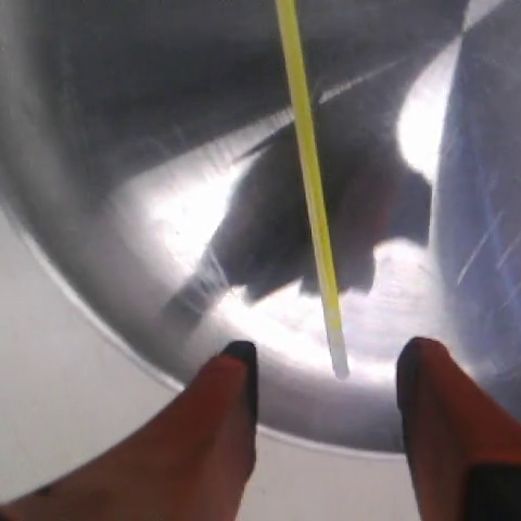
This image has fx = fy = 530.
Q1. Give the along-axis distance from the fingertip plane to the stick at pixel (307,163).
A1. Approximately 53 millimeters.

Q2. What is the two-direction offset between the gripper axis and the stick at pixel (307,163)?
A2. Left: 7 millimeters / up: 38 millimeters.

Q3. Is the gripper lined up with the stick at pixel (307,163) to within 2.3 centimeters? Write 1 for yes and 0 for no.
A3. 0

